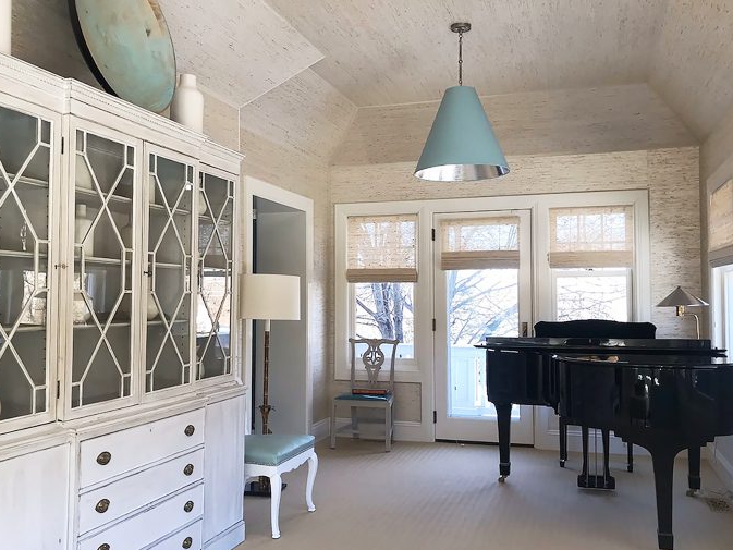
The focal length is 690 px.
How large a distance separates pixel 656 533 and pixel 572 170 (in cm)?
317

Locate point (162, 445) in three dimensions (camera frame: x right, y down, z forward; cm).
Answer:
(-91, 76, 306)

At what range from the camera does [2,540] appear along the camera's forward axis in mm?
2240

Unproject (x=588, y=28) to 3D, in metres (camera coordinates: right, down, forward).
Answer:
(1.45, -1.61, 4.48)

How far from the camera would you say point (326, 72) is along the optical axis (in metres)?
5.24

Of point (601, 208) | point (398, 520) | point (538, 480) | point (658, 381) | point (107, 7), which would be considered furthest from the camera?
point (601, 208)

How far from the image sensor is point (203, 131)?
4.07m

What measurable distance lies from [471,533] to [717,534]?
1395 millimetres

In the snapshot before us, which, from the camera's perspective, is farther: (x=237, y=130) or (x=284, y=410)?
(x=284, y=410)

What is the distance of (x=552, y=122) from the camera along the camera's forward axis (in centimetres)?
587

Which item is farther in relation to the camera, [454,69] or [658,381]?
[454,69]

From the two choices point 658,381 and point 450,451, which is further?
point 450,451

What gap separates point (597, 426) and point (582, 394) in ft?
0.60

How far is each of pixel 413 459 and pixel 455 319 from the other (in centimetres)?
135

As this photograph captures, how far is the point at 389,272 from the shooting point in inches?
255

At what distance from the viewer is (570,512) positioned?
169 inches

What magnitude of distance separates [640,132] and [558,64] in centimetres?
112

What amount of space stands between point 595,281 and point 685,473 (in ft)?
5.52

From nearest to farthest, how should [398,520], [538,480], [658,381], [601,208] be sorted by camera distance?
[658,381] < [398,520] < [538,480] < [601,208]

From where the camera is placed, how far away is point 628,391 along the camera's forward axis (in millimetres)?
3583

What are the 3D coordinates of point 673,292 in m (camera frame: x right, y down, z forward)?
(2.29, 0.13, 5.13)

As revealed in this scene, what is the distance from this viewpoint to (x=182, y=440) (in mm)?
3204

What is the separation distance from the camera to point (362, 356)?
6.41 meters
